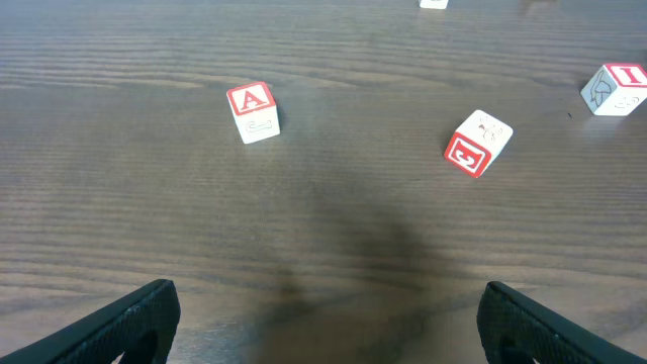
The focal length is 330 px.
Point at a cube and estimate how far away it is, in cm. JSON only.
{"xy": [614, 92], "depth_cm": 25.7}
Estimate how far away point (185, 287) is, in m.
0.193
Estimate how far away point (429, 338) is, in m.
0.179
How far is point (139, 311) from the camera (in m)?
0.077
